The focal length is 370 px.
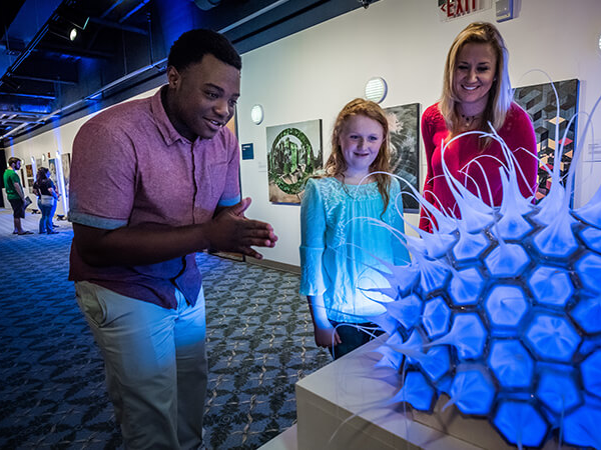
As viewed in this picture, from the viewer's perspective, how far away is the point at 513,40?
293cm

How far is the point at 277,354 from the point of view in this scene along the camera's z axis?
9.37ft

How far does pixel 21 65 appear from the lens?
891 cm

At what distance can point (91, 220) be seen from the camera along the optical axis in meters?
1.05

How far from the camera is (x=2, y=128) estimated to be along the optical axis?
17.2 meters

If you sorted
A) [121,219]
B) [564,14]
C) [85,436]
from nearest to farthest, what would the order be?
[121,219] → [85,436] → [564,14]

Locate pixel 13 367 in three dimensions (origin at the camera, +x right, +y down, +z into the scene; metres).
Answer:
(-2.14, 1.08, 2.94)

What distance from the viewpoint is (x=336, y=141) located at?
4.69ft

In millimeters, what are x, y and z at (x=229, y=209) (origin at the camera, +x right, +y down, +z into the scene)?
(-221, -50, 1188)

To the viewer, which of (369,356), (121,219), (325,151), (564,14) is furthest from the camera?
(325,151)

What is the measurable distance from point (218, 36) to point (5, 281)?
599cm

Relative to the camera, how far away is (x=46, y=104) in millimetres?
13184

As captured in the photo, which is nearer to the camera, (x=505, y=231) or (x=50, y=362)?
(x=505, y=231)

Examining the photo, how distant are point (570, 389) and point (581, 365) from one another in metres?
0.03

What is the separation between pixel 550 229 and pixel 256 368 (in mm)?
2536

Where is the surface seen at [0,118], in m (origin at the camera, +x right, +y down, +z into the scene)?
(-10.57, -3.79, 13.92)

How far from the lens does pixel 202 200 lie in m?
1.35

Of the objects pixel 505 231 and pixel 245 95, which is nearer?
pixel 505 231

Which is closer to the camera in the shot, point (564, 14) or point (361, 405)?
point (361, 405)

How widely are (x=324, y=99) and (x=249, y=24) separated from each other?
5.24ft

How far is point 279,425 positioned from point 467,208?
6.25ft

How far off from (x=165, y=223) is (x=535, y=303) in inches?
43.2

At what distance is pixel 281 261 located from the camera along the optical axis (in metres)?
5.51
